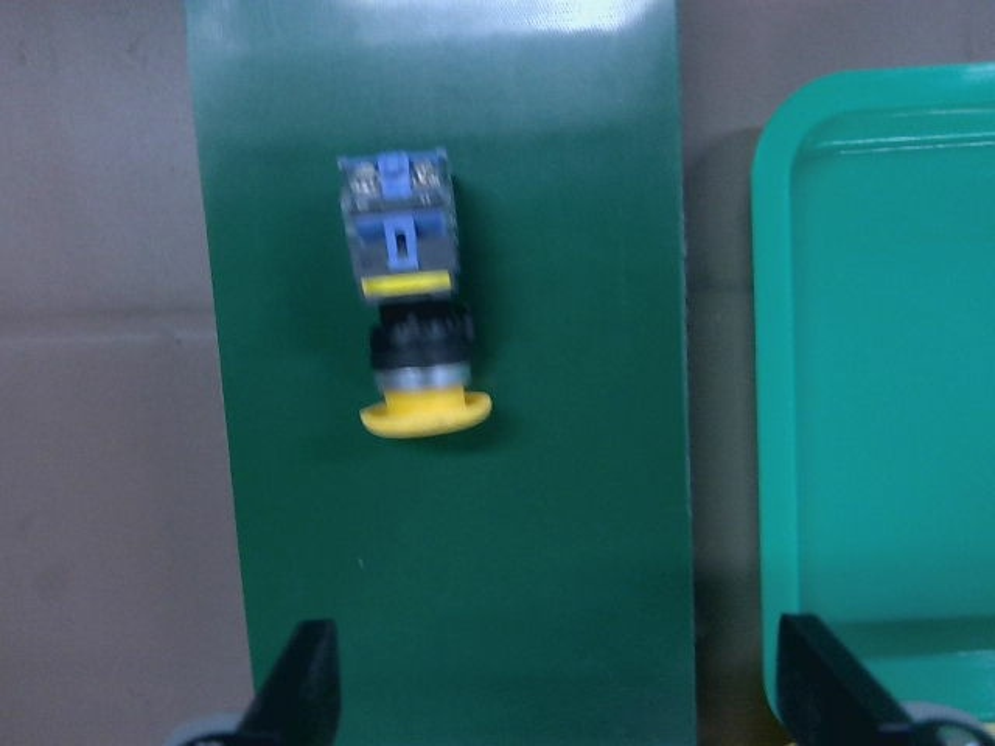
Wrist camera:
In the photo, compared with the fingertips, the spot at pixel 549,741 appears lower.
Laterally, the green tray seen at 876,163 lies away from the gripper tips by 14 cm right.
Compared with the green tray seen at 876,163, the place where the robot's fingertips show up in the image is lower.
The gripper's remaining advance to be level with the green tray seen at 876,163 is 14 cm.
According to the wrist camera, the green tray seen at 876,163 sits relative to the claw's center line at 13 cm up.
